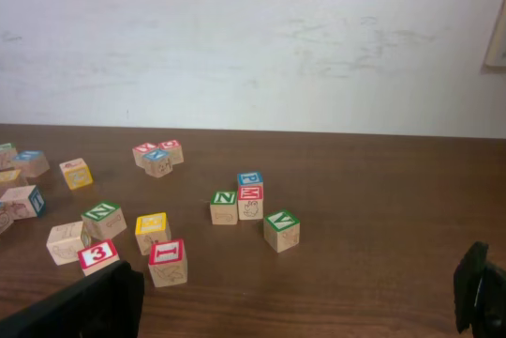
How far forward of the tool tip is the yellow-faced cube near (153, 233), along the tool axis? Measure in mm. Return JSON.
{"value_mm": 188}

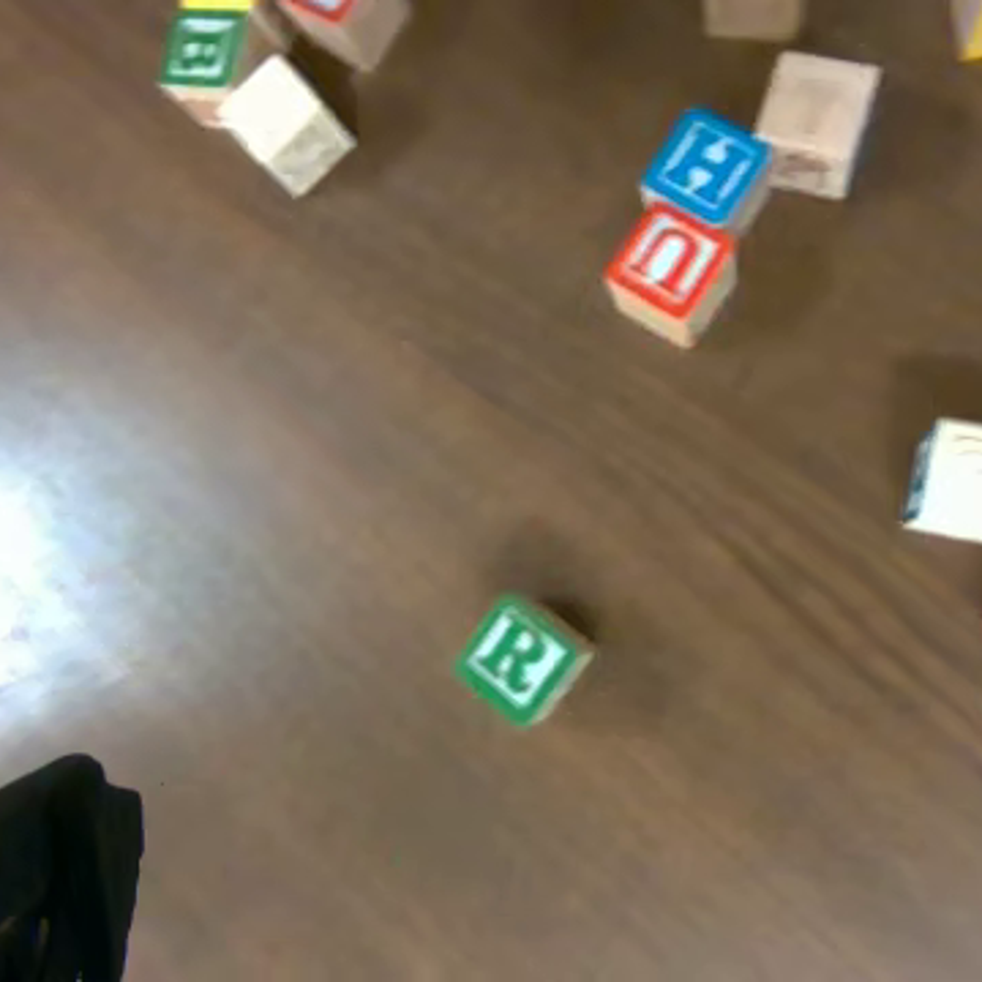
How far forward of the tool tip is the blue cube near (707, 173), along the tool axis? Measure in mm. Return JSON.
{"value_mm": 219}

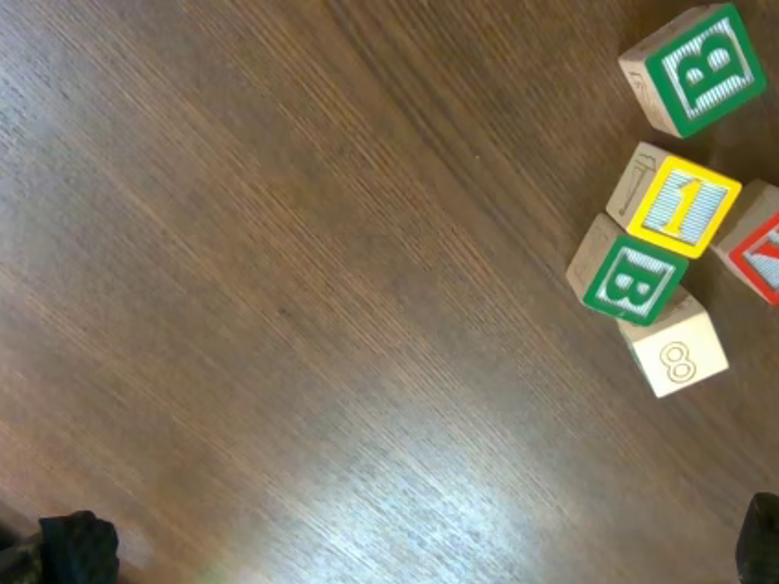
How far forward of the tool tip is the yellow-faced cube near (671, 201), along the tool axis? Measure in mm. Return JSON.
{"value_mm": 137}

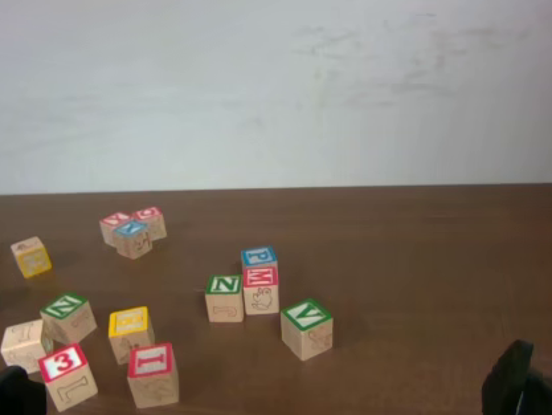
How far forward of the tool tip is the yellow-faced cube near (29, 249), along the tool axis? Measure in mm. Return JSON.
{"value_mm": 345}

